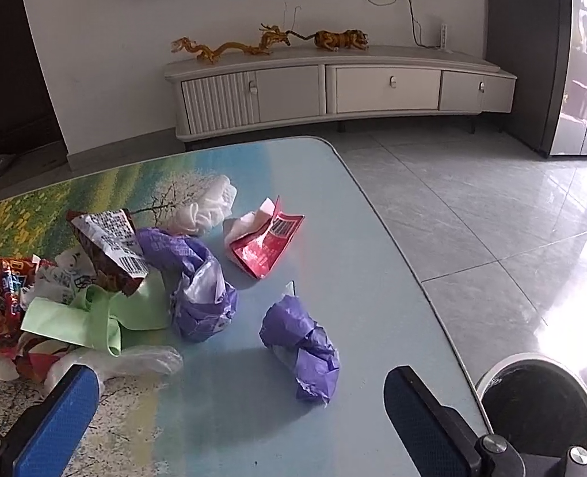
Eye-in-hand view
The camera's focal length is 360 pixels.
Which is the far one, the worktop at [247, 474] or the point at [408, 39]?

point at [408, 39]

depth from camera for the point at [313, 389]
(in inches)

7.0

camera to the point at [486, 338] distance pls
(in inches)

29.9

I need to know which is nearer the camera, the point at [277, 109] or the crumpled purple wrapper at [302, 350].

crumpled purple wrapper at [302, 350]

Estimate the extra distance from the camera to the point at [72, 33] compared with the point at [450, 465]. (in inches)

43.3

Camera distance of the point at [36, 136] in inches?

73.4

